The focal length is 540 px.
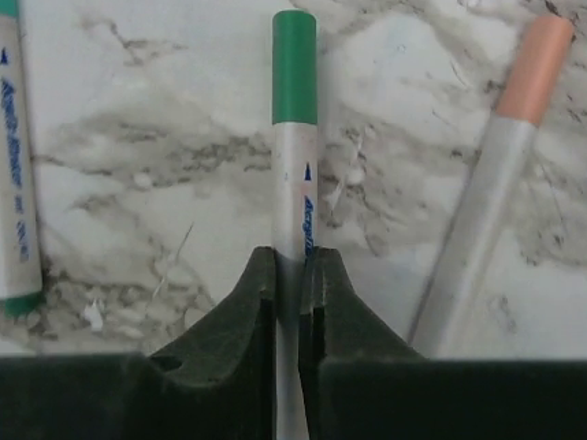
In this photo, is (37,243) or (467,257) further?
(37,243)

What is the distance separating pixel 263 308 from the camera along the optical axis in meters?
0.102

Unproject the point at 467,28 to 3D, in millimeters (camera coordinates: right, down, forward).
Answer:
(51, -57, 153)

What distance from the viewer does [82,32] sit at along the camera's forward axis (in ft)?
0.553

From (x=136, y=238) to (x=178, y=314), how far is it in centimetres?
2.8

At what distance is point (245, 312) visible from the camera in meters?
0.098

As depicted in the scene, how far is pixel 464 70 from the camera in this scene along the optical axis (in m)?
0.154

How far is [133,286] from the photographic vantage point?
175 mm

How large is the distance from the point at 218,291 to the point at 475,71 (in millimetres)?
103

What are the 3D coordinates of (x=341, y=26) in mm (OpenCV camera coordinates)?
(14, -58, 158)

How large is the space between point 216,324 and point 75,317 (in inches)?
4.06

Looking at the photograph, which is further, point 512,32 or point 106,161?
point 106,161

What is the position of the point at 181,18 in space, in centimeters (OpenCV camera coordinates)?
(-3.4, -6.2, 16.4)

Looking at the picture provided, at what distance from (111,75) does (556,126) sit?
0.446ft

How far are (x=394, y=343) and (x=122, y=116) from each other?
12.2 cm

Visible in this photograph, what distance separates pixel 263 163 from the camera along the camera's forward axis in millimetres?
165

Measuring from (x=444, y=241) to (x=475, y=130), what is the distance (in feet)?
0.113

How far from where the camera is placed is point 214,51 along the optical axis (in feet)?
0.537

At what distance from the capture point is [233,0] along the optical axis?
16.1cm

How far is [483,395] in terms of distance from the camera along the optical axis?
3.3 cm

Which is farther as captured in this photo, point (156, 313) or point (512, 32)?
point (156, 313)
